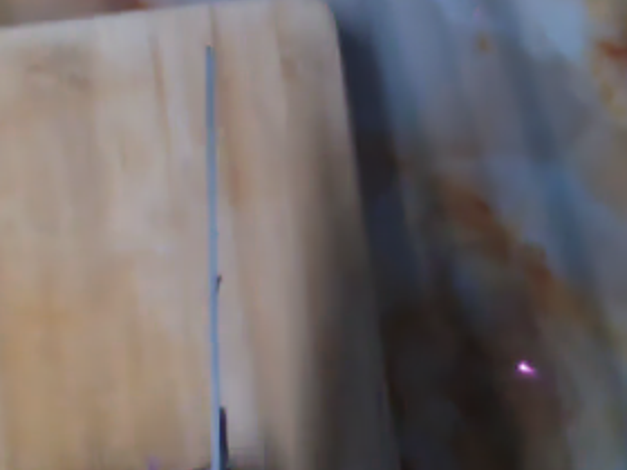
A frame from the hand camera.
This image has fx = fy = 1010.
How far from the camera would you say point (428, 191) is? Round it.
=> 33 centimetres
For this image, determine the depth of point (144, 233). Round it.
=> 31 centimetres
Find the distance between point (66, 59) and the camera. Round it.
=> 31 centimetres
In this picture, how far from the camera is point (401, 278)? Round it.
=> 33 centimetres
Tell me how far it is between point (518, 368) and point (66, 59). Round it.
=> 17 centimetres
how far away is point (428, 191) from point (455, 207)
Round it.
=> 1 centimetre
